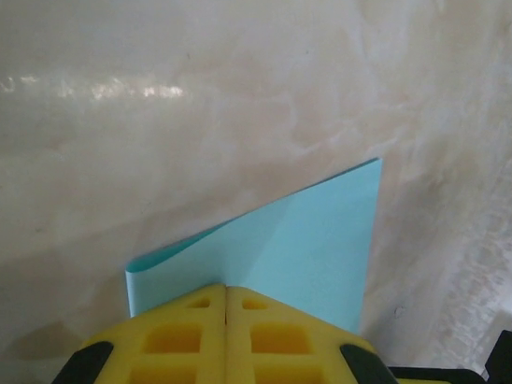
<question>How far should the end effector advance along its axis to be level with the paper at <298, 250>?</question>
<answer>2.0 cm.</answer>
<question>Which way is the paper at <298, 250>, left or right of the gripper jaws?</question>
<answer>Right.</answer>
